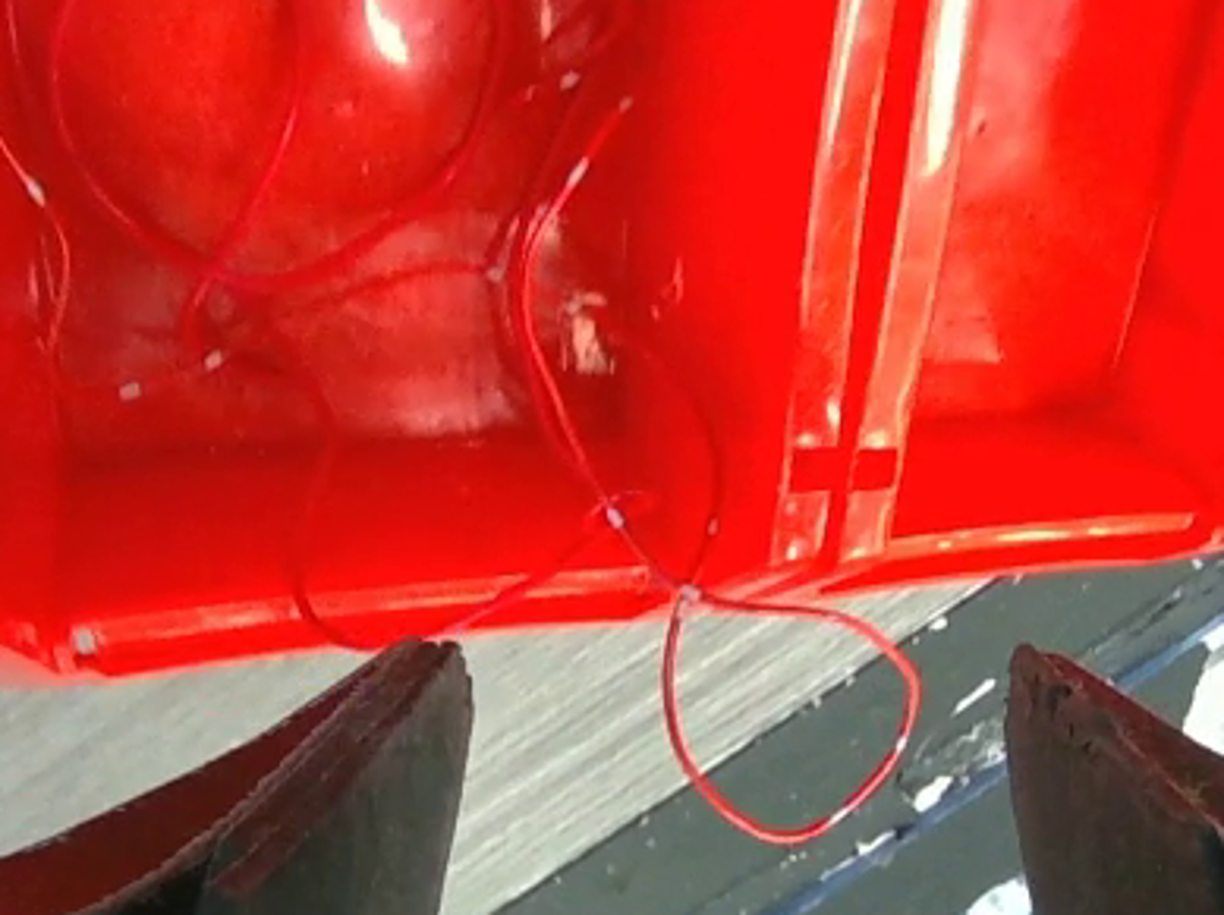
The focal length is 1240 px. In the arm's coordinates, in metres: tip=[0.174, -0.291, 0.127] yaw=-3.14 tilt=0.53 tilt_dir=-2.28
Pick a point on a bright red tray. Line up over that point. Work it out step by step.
Bright red tray: pixel (907, 240)
Going straight down, the gripper lands at: (538, 369)
Error right in the image ≈ 0.035 m
Error up in the image ≈ 0.042 m
Image right, in the arm's axes = (cos(yaw), sin(yaw)) = (cos(-3.14), sin(-3.14)) = (-1.000, -0.002)
Image up, in the arm's axes = (-sin(yaw), cos(yaw)) = (0.002, -1.000)
Move = error right * image right + error up * image up = 0.035 * (-1.000, -0.002) + 0.042 * (0.002, -1.000) = (-0.035, -0.042) m
Target = tip + move = (0.174, -0.291) + (-0.035, -0.042) = (0.139, -0.333) m
Length of the move = sqrt((-0.035)^2 + (-0.042)^2) = 0.055 m
Lined up before moving (within 0.02 m)? 0.055 >= 0.02, so no
